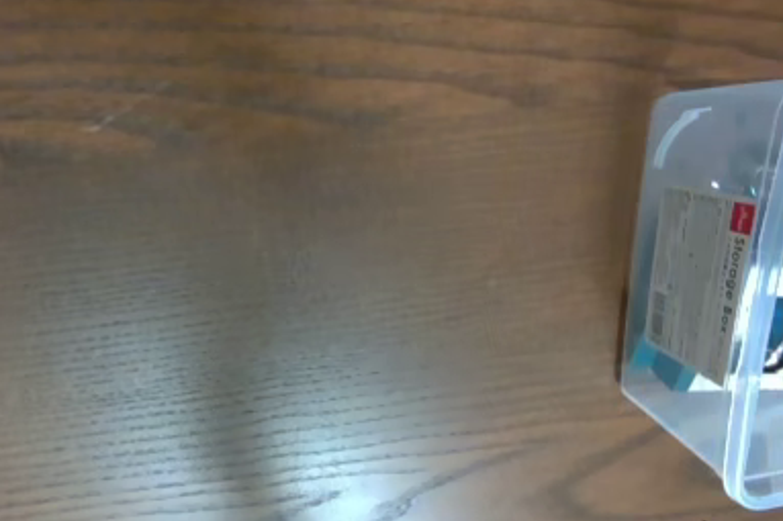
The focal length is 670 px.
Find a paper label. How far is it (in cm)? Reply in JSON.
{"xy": [708, 219], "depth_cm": 28.5}
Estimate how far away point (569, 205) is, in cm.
33.0
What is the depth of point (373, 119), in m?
0.293
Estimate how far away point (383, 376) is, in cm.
33.5
